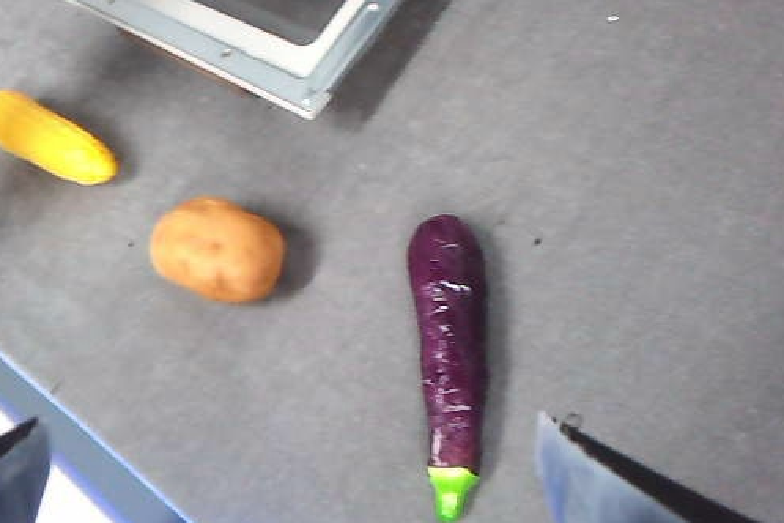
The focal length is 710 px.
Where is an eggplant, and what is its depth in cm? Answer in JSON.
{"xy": [451, 353], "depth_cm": 38.2}
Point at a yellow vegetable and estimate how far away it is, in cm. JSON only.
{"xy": [49, 137], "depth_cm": 52.1}
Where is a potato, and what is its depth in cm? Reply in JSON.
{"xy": [216, 249], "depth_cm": 42.7}
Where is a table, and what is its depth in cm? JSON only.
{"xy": [669, 207], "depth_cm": 40.5}
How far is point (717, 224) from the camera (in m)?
0.39
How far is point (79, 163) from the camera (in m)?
0.51
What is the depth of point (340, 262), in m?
0.46
